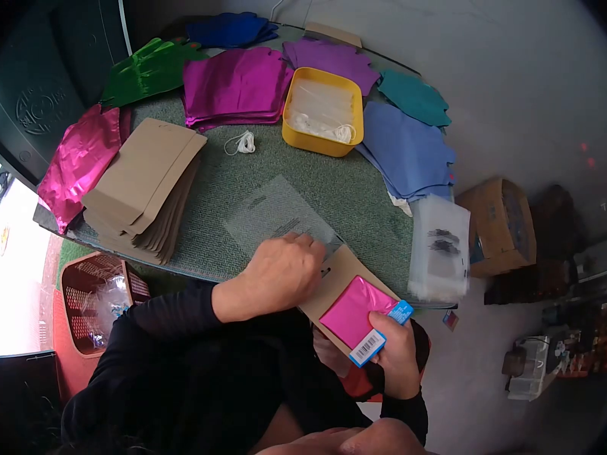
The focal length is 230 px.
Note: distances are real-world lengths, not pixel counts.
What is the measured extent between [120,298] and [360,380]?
39.89 inches

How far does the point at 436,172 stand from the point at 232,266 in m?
0.44

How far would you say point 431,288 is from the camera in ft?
1.20

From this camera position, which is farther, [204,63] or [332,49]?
[332,49]

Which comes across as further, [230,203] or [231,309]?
[230,203]

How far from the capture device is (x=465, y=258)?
397 millimetres

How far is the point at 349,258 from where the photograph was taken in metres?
0.34

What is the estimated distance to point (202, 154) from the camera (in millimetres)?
345

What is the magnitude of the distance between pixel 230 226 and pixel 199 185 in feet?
0.27

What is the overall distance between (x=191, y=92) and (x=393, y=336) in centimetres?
52.7

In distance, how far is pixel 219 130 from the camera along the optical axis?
1.208 feet

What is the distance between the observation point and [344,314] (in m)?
0.30

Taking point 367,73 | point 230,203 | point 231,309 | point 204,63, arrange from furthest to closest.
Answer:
point 367,73, point 204,63, point 230,203, point 231,309

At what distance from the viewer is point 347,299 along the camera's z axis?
313mm

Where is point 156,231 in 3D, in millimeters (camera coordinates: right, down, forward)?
(-196, 5, 267)

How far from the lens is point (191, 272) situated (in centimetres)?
29.7

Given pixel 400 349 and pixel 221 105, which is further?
pixel 221 105

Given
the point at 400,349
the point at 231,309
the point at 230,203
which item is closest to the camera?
the point at 231,309

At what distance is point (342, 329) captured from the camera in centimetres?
29.4

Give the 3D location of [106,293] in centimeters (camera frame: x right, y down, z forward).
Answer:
(-91.8, 30.3, 76.0)

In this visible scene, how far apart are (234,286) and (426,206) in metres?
0.37

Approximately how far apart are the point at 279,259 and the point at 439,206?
346 millimetres

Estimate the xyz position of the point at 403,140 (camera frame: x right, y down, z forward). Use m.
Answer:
(0.219, -0.191, 0.455)
